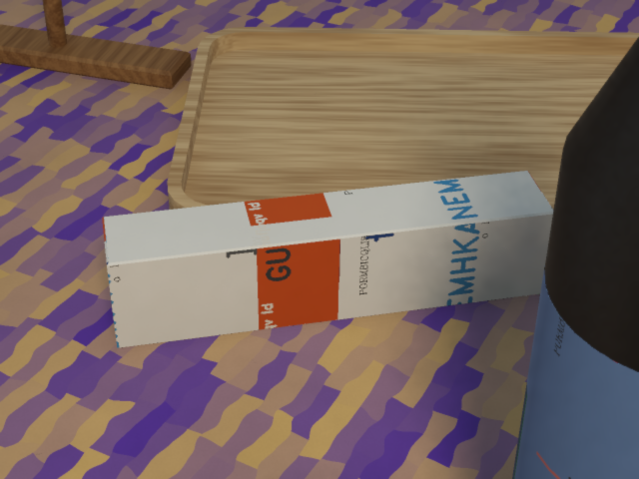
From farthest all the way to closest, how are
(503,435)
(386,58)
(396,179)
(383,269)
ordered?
1. (386,58)
2. (396,179)
3. (383,269)
4. (503,435)

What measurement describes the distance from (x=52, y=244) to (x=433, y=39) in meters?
0.281

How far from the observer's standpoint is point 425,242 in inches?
19.76

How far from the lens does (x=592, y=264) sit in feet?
0.882

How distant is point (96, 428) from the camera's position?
46.3 cm

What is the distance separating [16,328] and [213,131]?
0.180m

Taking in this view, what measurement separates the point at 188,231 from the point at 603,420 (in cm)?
24.7

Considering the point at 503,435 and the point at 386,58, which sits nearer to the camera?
the point at 503,435

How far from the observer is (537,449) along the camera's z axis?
315mm

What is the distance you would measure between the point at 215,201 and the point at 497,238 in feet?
0.503

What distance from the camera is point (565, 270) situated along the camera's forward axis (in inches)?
11.05

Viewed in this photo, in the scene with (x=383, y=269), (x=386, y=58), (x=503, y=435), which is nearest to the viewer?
(x=503, y=435)

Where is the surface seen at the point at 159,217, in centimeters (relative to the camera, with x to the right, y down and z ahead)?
(-6.9, -1.0, 50.2)

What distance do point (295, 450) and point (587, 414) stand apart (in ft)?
0.611

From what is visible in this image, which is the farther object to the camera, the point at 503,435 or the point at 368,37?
the point at 368,37

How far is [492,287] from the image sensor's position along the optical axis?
0.525 metres

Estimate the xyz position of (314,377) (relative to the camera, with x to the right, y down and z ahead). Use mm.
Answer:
(-2, 58, 488)

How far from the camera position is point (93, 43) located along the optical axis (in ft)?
2.322

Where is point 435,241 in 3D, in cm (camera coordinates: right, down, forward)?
(5.0, 0.1, 50.3)

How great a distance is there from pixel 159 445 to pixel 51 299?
107mm

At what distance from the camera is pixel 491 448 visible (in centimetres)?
45.6

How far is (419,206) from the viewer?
1.672 feet

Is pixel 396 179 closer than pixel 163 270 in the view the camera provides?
No
